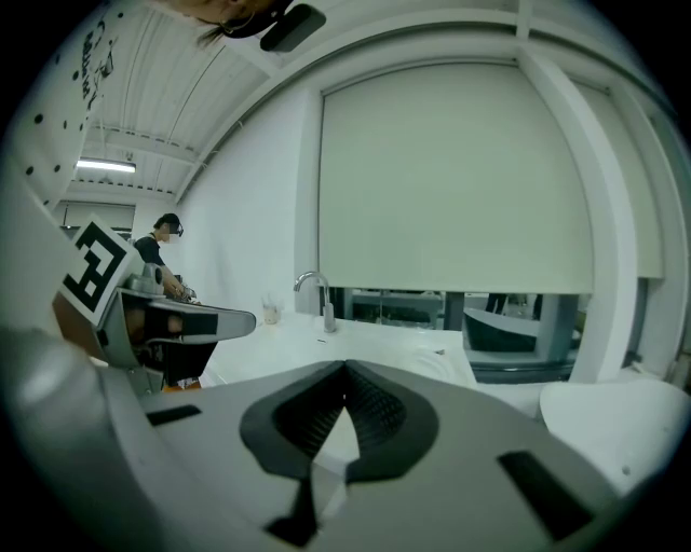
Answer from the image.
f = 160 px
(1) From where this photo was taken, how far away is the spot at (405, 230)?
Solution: 74.4 cm
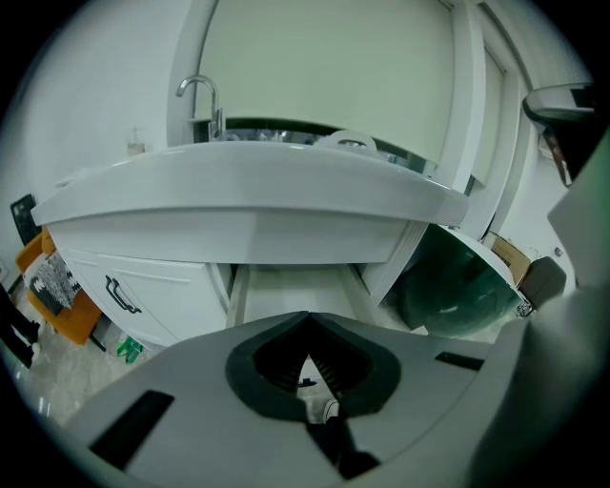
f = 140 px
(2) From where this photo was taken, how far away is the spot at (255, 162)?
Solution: 9.1 cm
